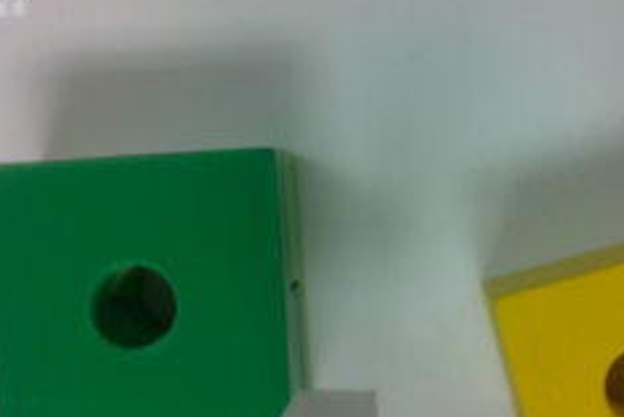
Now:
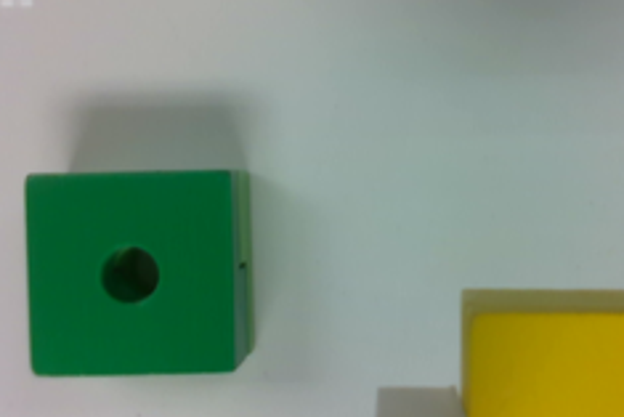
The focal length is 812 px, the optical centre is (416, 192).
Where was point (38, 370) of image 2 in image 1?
out of view
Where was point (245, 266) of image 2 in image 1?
[298, 287]
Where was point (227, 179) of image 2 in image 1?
[269, 160]
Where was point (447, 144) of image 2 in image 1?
[572, 104]
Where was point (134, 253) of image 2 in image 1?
[138, 275]
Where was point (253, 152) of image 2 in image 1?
[300, 126]
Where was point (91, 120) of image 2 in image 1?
[72, 90]
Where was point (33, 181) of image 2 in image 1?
out of view
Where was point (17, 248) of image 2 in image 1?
out of view
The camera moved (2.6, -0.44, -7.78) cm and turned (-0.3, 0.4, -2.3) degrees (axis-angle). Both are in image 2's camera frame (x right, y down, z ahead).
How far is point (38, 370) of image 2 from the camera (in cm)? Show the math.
Match in image 1: out of view, so can't triangulate
Estimated depth ≈ 24.3 cm
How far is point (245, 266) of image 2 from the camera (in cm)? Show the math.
Match in image 1: (298, 287)
Lens distortion: small
Corrected for the turn = (298, 287) rotated by (0.3, -0.4, 2.3) degrees = (289, 278)
Disparity in x = 289 - 245 = 44 px
Pixels from centre = 289 - 416 = -127 px
Depth = (focal length × move right - pixels from centre × move ahead) / disparity = (812 × 2.6 - (-127) × (-7.78)) / 44 = (2111.2 - 988.06) / 44 = 1123.14 / 44 = 25.5 cm
